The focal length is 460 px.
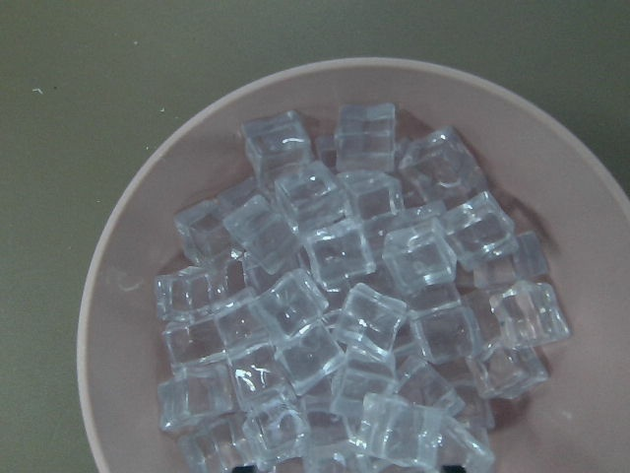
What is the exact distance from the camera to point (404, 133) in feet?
0.615

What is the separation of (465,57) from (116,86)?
0.210 metres

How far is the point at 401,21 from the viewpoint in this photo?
27.1 centimetres

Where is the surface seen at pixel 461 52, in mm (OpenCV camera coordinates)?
(84, -107, 264)

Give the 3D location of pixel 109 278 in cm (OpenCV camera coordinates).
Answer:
(-7.6, 1.5, 17.0)

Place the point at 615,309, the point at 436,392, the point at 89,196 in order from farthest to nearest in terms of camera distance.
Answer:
the point at 89,196 > the point at 436,392 > the point at 615,309

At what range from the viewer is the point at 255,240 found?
192 millimetres

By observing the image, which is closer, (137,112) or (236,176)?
(236,176)

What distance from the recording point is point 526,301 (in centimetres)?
19.2

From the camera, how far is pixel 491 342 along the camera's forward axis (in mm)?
197

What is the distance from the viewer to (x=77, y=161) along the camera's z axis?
0.913 feet

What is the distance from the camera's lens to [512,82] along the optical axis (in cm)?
25.8

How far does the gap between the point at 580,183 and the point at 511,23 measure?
14.8 centimetres

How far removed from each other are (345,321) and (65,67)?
0.243 metres

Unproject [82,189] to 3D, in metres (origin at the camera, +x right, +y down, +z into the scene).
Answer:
(-0.140, -0.030, 0.275)

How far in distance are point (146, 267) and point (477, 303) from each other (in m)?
0.141

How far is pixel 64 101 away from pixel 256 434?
234mm

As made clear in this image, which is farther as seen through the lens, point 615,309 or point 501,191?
point 501,191

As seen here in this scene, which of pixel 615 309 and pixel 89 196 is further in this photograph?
pixel 89 196

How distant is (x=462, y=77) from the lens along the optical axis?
0.162 metres

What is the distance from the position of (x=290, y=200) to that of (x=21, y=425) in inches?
8.28

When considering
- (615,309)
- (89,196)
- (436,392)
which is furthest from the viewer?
(89,196)

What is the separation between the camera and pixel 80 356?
0.527 feet
